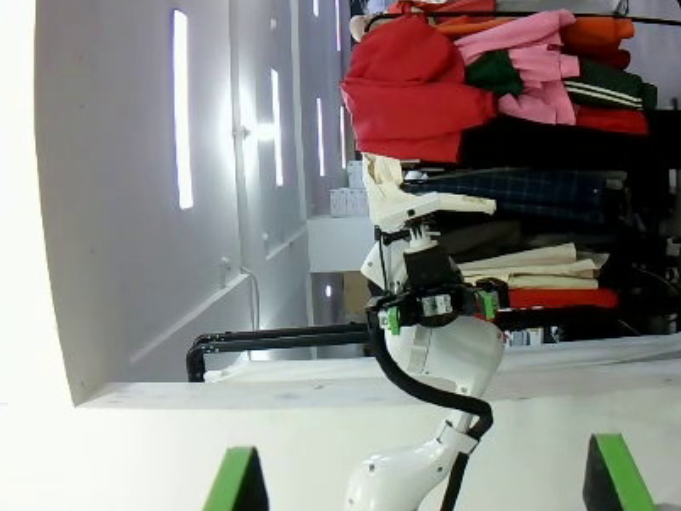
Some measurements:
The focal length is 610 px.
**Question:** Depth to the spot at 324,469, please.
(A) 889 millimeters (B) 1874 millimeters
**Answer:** B

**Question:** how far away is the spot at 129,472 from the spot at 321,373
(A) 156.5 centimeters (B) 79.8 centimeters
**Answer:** B

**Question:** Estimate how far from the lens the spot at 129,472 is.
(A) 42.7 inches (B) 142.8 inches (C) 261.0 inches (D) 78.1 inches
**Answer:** D

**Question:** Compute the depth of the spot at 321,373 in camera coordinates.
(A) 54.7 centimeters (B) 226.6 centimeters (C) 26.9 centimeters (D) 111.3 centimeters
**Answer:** B

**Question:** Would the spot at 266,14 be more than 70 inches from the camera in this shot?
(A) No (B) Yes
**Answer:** B

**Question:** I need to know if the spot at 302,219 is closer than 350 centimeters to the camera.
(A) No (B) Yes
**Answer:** A

